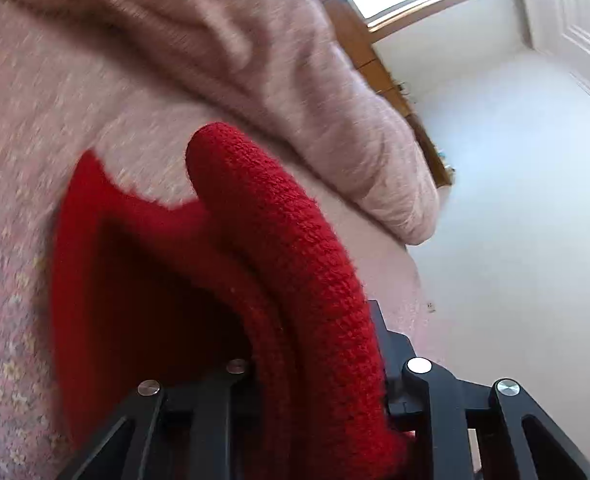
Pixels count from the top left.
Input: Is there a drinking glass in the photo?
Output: No, there is no drinking glass in view.
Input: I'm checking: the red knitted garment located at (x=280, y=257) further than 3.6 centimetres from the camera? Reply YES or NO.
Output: YES.
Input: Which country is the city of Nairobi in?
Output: Nairobi is in Kenya.
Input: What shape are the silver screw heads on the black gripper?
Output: Small and round
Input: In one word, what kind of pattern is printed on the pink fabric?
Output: Floral
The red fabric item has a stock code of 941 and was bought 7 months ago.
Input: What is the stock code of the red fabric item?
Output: Stock code 941
